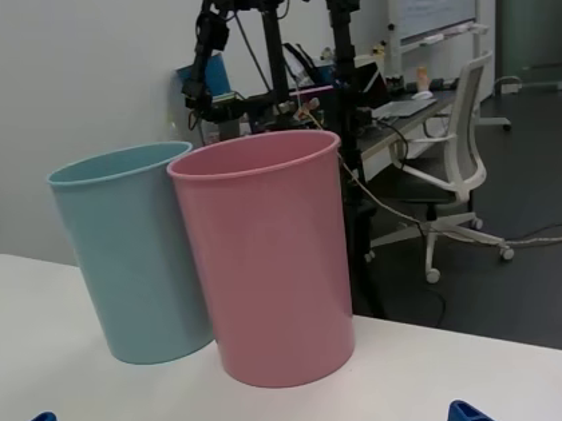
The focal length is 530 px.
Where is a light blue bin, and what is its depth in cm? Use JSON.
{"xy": [127, 233], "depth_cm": 53.5}
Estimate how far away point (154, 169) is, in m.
0.521
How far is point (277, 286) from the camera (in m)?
0.471
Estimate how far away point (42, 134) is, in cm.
168.6
